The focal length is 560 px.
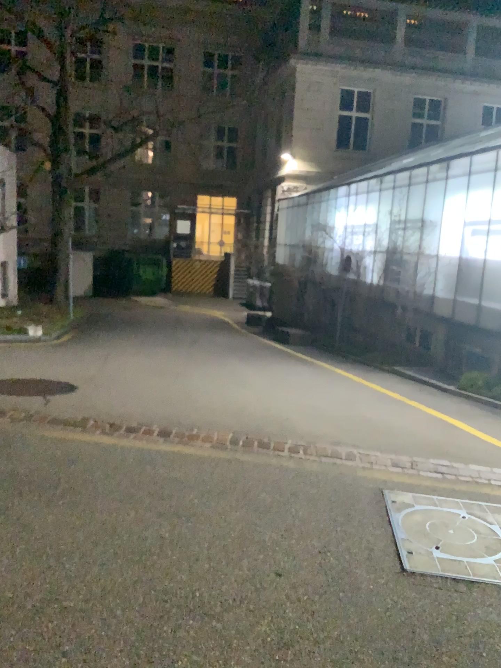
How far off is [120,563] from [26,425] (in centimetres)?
231

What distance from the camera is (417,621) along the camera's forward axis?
2.69m

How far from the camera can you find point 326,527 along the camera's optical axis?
3.53 meters

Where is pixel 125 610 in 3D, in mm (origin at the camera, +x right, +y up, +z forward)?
(-569, -1301, 2566)

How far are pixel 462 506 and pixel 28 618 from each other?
9.52 ft

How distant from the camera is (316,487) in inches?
162

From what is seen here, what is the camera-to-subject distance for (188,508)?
3607mm

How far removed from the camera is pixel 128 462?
4.28 m

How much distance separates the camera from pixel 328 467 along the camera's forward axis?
4.55 meters

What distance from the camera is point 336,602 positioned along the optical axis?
2.77 m

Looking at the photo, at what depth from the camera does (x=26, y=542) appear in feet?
9.95

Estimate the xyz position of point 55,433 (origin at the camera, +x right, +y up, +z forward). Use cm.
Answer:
(-164, -89, 470)

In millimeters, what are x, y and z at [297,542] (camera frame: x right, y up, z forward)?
(283, -1276, 3307)

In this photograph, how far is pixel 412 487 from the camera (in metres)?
4.26

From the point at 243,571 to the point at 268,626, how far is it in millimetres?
423
